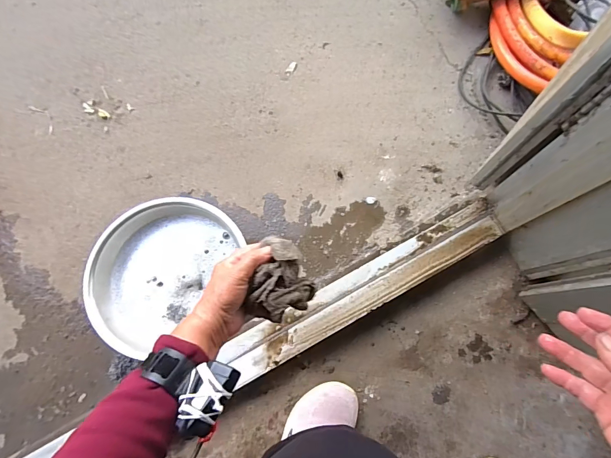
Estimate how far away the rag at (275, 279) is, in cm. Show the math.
Edges: (292, 243), (272, 322)
Physical size ≈ 10.4 cm
Apparent size = √((292 - 272)² + (322 - 243)²) = 81 px
Focal length ≈ 360 px
Distance = focal length · physical size / apparent size = 360 · 10.4 / 81 = 46.2 cm
